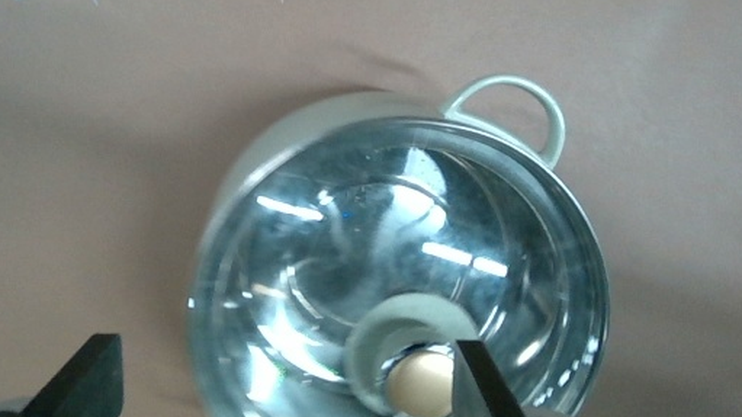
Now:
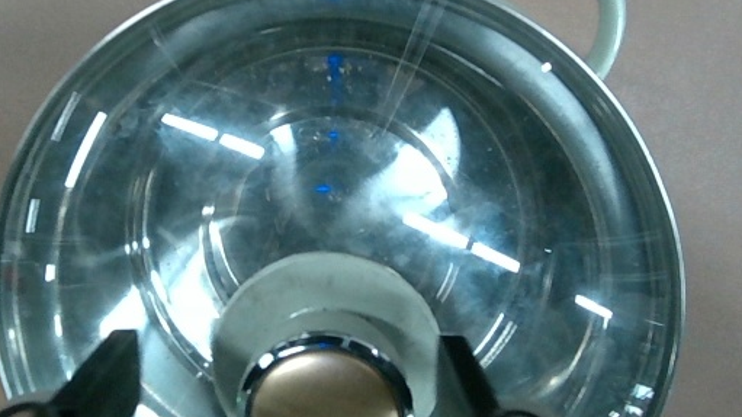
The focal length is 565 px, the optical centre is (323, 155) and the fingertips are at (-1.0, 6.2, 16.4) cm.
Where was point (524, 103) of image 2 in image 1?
[503, 179]
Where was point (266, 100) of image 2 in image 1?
[320, 180]
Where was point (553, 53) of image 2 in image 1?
[523, 158]
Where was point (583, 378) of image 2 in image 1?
[555, 344]
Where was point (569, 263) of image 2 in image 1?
[539, 266]
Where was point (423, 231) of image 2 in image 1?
[439, 256]
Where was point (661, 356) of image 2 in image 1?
[600, 322]
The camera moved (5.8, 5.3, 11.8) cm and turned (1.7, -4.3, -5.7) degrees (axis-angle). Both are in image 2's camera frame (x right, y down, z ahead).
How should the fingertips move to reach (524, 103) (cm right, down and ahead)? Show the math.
In image 1: (503, 179)
Lens distortion: small
With the camera's turn undone = (503, 179) rotated by (-1.7, 4.3, 5.7) degrees = (547, 217)
Parallax in y = 217 - 103 = 114 px
Pixels from centre = 217 - 155 = 62 px
Depth = (focal length * move down - pixels from centre * move ahead) / parallax = (565 * 5.3 - 62 * 11.8) / 114 = (2994.5 - 731.6) / 114 = 2262.9 / 114 = 19.9 cm
Right of the camera = (x - centre x) * depth / focal length = (524 - 323) * 19.9 / 565 = 7.1 cm
Down from the camera = (y - centre y) * depth / focal length = (103 - 155) * 19.9 / 565 = -1.8 cm
Offset = (right, down, depth) - fingertips = (7.1, -1.8, 19.9) - (-1.0, 6.2, 16.4) = (8.1, -8.0, 3.5) cm
Between the fingers? no
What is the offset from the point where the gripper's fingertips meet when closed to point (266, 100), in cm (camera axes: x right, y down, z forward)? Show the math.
In image 1: (320, 180)
Lens distortion: small
With the camera's turn undone = (320, 180) rotated by (-1.7, 4.3, 5.7) degrees = (359, 199)
Parallax in y = 199 - 100 = 99 px
Pixels from centre = 199 - 155 = 44 px
Depth = (focal length * move down - pixels from centre * move ahead) / parallax = (565 * 5.3 - 44 * 11.8) / 99 = (2994.5 - 519.2) / 99 = 2475.3 / 99 = 25.0 cm
Right of the camera = (x - centre x) * depth / focal length = (266 - 323) * 25.0 / 565 = -2.5 cm
Down from the camera = (y - centre y) * depth / focal length = (100 - 155) * 25.0 / 565 = -2.4 cm
Offset = (right, down, depth) - fingertips = (-2.5, -2.4, 25.0) - (-1.0, 6.2, 16.4) = (-1.5, -8.6, 8.6) cm
Between the fingers? no
